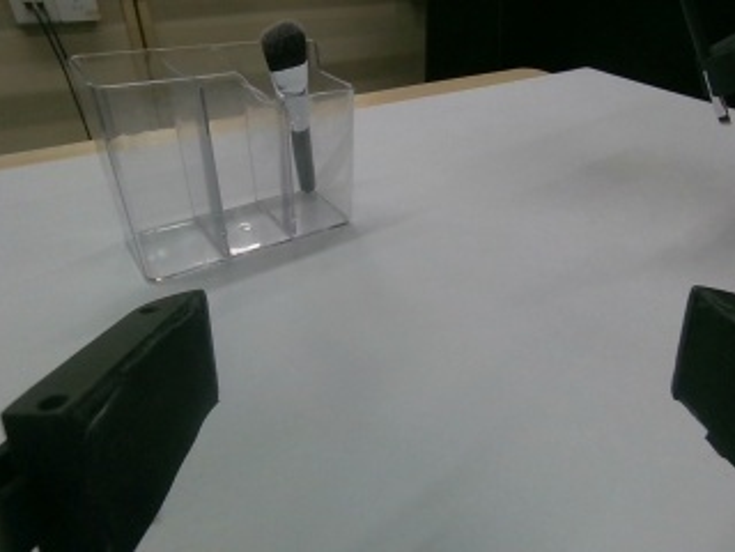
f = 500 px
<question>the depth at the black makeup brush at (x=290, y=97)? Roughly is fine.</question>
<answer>0.25 m</answer>
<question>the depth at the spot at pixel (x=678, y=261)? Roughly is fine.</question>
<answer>0.30 m</answer>
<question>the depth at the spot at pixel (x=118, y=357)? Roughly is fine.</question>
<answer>0.07 m</answer>
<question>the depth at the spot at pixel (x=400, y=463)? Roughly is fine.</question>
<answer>0.18 m</answer>
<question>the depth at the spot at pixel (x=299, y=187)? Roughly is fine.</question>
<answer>0.29 m</answer>
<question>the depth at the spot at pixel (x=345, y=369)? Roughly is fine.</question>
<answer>0.22 m</answer>
